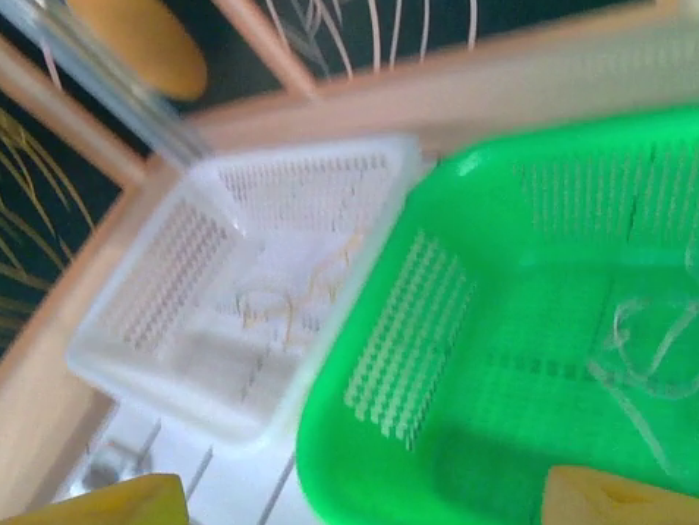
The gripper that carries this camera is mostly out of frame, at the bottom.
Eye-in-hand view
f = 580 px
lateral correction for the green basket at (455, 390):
right
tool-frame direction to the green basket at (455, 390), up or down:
down
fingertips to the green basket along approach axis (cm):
25.6
